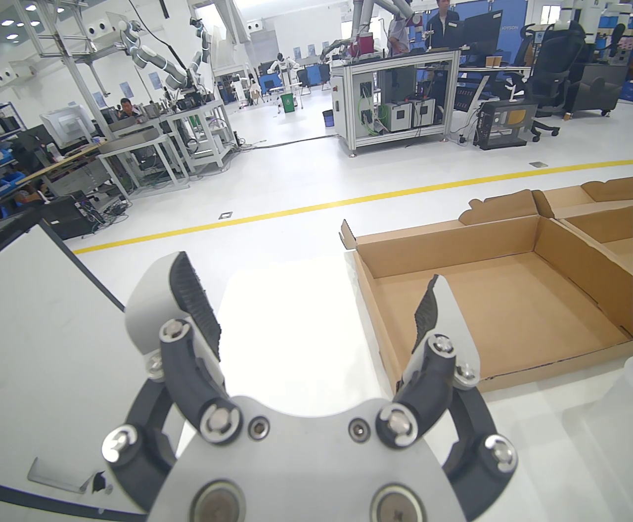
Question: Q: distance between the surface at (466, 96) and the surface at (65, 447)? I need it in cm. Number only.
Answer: 379.7

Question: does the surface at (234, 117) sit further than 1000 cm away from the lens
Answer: no

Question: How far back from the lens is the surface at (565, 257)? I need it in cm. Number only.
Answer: 32.9

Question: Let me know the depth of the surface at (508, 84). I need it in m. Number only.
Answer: 2.415

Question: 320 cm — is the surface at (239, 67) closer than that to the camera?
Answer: no

